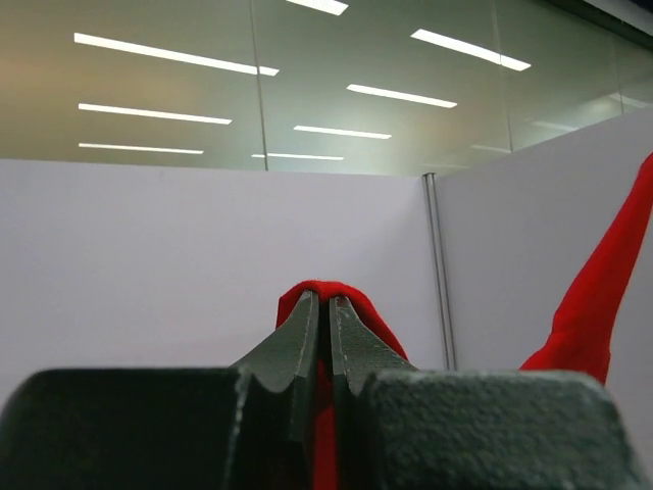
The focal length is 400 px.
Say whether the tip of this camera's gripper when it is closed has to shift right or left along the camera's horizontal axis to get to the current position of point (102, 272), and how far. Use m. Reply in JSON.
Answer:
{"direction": "left", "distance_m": 0.418}

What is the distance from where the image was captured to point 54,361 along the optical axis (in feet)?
2.256

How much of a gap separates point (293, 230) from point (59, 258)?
471mm

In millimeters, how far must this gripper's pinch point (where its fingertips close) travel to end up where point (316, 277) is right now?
828

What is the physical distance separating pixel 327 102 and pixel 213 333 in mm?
705

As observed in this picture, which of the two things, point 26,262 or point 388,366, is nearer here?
point 388,366

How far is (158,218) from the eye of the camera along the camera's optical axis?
2.613 ft

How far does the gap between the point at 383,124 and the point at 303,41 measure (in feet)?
1.087

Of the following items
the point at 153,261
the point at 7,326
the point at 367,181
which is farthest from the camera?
the point at 367,181

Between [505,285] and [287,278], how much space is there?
0.559 meters

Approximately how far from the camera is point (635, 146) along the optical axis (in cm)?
73.5

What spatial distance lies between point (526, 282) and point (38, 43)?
1169 millimetres

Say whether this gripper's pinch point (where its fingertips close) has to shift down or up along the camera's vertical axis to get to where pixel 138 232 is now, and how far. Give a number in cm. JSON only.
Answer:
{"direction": "up", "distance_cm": 5.4}

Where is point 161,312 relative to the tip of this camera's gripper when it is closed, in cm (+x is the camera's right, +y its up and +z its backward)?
(-32.7, -10.4, -63.5)

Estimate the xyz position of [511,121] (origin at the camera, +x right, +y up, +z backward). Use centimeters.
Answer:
(73.5, 52.0, -159.8)

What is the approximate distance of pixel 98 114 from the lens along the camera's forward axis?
0.820m

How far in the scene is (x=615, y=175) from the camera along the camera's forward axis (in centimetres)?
76.6

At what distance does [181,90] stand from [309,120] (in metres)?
0.340

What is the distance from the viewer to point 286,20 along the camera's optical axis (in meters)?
1.089

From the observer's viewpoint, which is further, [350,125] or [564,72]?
[564,72]

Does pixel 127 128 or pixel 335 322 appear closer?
pixel 335 322

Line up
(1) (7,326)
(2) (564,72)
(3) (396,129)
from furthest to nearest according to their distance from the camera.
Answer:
(2) (564,72) > (3) (396,129) > (1) (7,326)

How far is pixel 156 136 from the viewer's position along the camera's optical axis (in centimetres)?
87.9

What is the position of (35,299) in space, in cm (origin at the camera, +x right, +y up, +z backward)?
(-50.3, -8.3, -67.9)

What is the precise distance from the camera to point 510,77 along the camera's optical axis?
1630mm

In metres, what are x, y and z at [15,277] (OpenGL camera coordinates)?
(-0.528, -0.043, -0.667)

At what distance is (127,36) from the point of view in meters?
0.865
